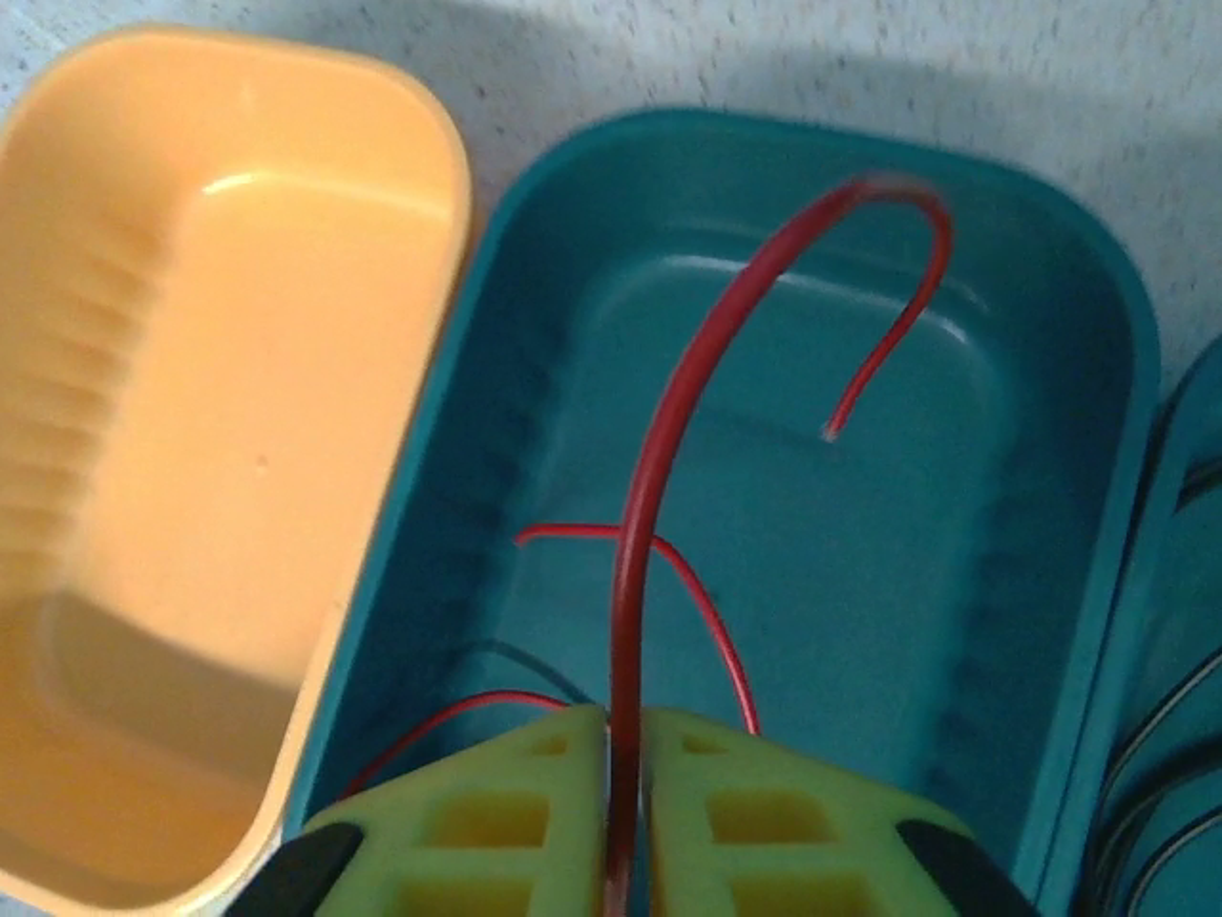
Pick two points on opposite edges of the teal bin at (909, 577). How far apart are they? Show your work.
Physical span ≈ 16.7 cm
Edges: (401, 459), (1119, 558)
Span in pixels = √((1119 − 401)² + (558 − 459)²) = 725 px
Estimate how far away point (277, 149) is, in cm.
26.6
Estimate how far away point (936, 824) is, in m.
0.063
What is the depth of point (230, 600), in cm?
26.3
